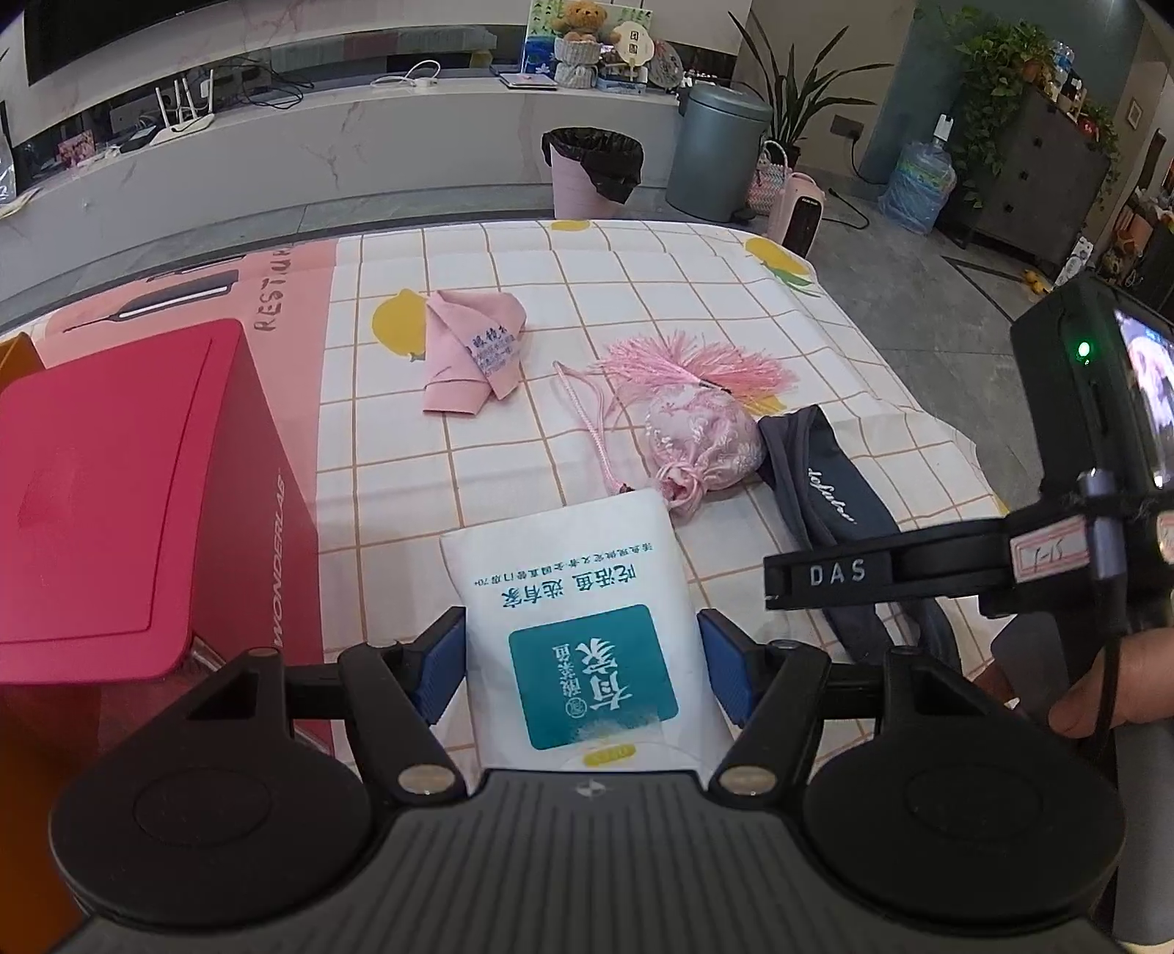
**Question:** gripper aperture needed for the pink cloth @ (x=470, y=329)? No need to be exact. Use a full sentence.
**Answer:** Measured across, the pink cloth @ (x=470, y=329) comes to 0.05 m.

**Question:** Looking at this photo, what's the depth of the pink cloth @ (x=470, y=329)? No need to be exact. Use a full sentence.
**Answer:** The scene depth at the pink cloth @ (x=470, y=329) is 0.28 m.

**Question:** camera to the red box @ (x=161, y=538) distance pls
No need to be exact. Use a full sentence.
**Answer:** Seen from the camera, the red box @ (x=161, y=538) lies at a depth of 0.09 m.

